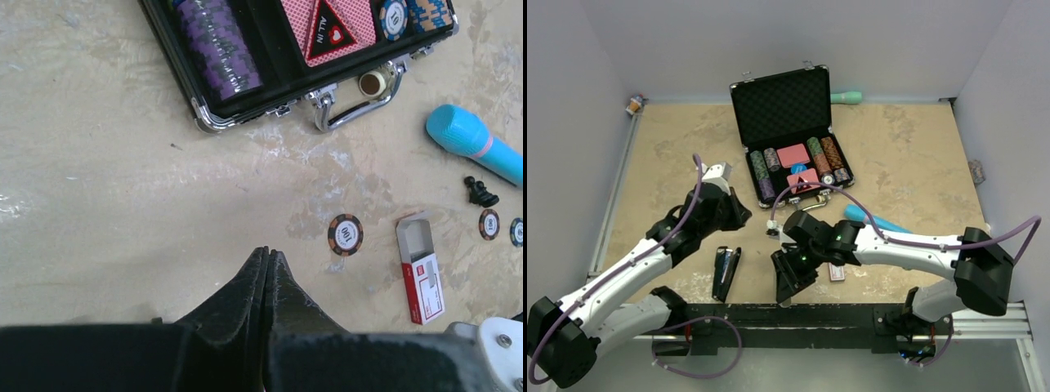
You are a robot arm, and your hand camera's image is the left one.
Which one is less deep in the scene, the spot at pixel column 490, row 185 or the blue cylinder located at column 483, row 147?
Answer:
The blue cylinder located at column 483, row 147.
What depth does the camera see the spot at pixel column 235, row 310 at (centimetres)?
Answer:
8.3 cm.
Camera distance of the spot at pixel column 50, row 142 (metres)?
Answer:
0.235 m.
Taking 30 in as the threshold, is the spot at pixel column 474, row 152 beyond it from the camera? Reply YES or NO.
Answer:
NO.
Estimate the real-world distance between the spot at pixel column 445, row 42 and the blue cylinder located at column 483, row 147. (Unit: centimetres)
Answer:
13.4 cm.
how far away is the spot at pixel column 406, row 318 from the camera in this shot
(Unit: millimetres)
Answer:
357 mm.
